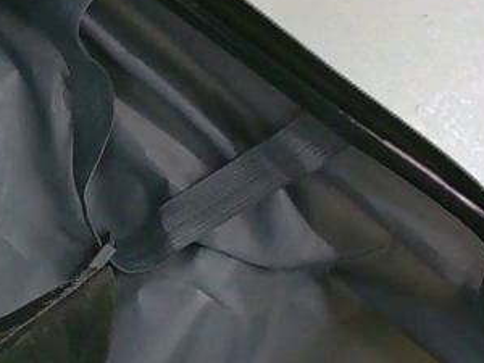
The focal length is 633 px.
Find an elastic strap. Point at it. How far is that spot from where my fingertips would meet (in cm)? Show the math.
Where the fingertips would meet: at (296, 275), depth ≈ 14.9 cm
Elastic strap: at (252, 184), depth ≈ 28.8 cm
Ahead = object depth - fingertip depth = 28.8 - 14.9 = 13.9 cm
Right of the fingertips ≈ -2.2 cm
Down from the fingertips ≈ -2.5 cm
Straight-line distance = √(ahead² + right² + down²) = √(13.9² + (-2.2)² + (-2.5)²) = 14.3 cm
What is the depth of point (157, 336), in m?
0.304
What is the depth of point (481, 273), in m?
0.263
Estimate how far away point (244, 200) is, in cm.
29.3
